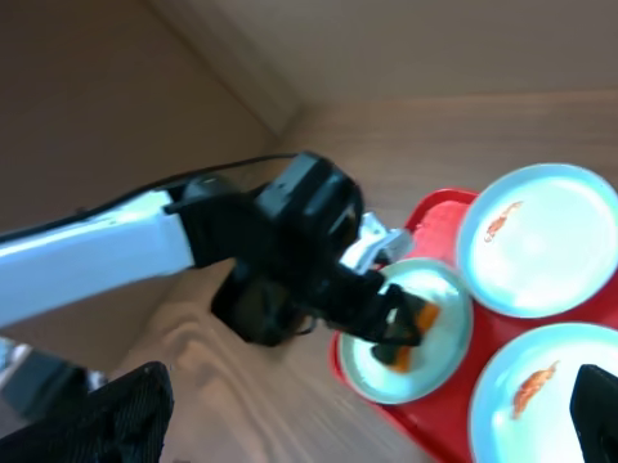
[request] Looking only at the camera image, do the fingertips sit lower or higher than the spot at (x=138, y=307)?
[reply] Lower
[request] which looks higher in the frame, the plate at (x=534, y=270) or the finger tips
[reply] The plate at (x=534, y=270)
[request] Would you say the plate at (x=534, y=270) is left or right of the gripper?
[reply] Right
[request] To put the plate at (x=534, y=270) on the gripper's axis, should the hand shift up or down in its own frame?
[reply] Down
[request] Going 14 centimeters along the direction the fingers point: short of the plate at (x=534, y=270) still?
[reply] Yes
